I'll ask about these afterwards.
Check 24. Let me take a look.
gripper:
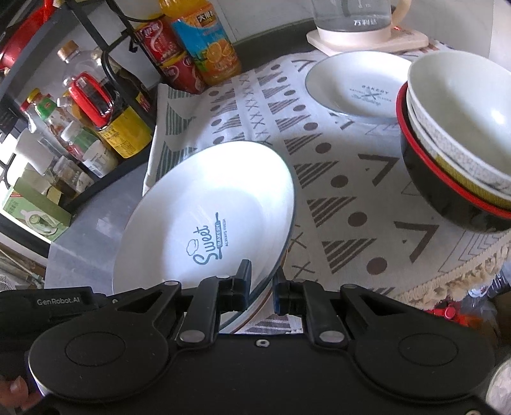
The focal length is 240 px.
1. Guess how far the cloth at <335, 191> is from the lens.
9.0 inches from the camera.
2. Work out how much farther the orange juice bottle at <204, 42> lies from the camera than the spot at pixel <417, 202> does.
The orange juice bottle at <204, 42> is farther by 5.5 inches.
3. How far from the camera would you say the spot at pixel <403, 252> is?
I'd estimate 7.1 inches.
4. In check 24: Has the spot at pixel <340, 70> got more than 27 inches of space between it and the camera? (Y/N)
N
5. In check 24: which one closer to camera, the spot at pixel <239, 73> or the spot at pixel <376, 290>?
The nearer one is the spot at pixel <376, 290>.
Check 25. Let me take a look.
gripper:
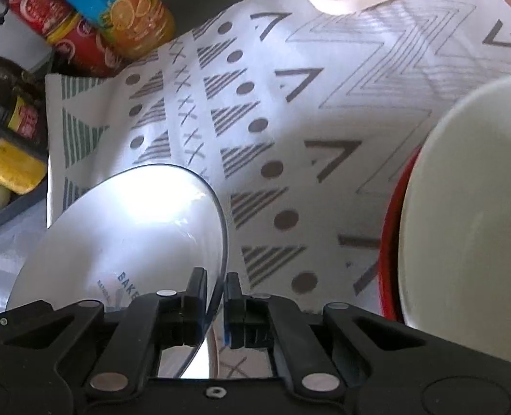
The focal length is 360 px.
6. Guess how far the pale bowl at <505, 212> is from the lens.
6.4 inches from the camera.
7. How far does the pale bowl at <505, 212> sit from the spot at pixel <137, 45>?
Close to 15.7 inches.
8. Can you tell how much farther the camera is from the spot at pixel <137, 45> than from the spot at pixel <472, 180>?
Approximately 9.0 inches.
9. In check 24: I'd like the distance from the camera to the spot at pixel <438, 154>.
It's about 4.7 inches away.
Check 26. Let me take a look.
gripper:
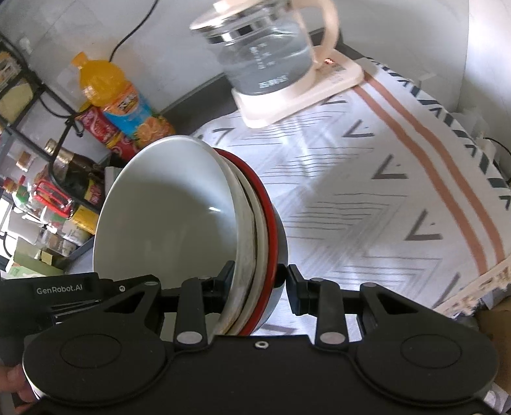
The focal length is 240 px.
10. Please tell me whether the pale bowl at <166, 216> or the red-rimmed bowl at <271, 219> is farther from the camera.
Farther: the pale bowl
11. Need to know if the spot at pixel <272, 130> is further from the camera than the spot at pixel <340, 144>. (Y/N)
Y
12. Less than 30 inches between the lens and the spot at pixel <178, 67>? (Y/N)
Y
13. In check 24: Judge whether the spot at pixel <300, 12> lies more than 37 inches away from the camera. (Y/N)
N
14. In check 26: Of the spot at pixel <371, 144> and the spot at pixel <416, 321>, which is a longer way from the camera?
The spot at pixel <371, 144> sits farther back.
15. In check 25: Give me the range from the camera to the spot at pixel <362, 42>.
Maybe 11.5 inches.
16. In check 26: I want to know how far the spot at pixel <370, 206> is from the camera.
That's 10.2 inches.
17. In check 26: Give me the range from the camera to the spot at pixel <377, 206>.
I'd say 10.1 inches.
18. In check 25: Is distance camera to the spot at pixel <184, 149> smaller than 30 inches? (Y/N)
Y
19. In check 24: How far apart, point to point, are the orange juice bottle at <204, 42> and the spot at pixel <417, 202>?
Close to 16.1 inches.
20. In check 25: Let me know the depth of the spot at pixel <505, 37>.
Around 9.4 inches.
